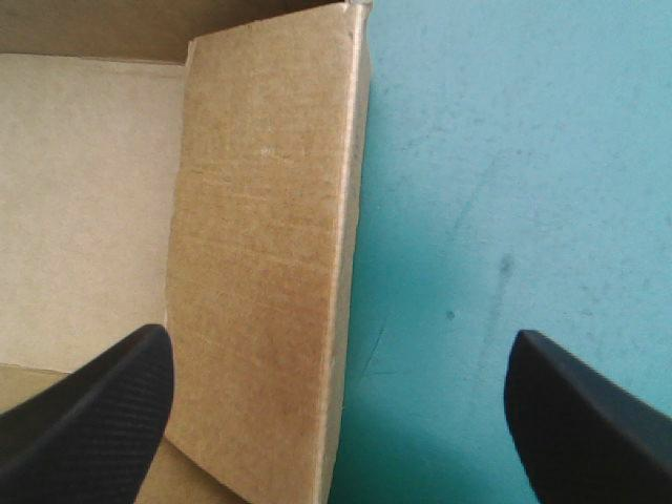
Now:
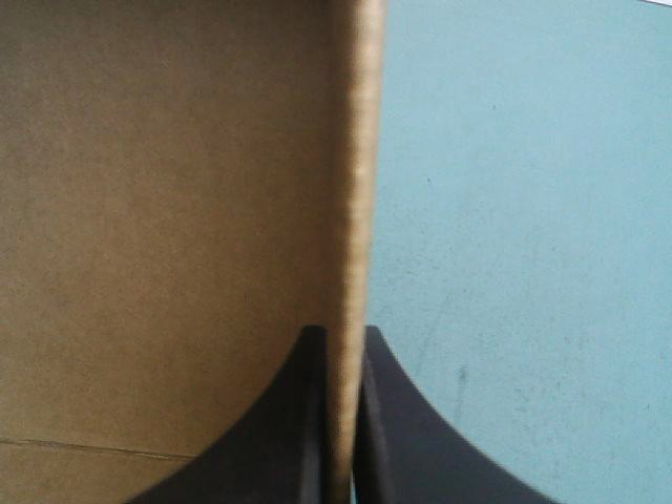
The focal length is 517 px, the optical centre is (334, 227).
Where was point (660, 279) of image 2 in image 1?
out of view
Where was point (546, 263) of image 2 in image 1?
[654, 105]
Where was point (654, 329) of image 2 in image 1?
out of view
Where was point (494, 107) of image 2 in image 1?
out of view
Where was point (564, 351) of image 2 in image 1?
[662, 236]
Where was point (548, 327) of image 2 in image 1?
[642, 202]
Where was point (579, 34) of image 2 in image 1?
out of view
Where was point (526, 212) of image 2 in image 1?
[633, 25]
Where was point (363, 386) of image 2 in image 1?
on the gripper
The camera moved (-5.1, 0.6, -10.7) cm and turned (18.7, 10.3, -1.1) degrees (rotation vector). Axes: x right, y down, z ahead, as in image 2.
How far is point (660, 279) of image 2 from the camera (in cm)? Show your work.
Same point in image 1: out of view, so can't triangulate
Depth ~ 39.7 cm
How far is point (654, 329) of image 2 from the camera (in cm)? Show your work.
Same point in image 1: out of view, so can't triangulate
Depth ~ 38.5 cm
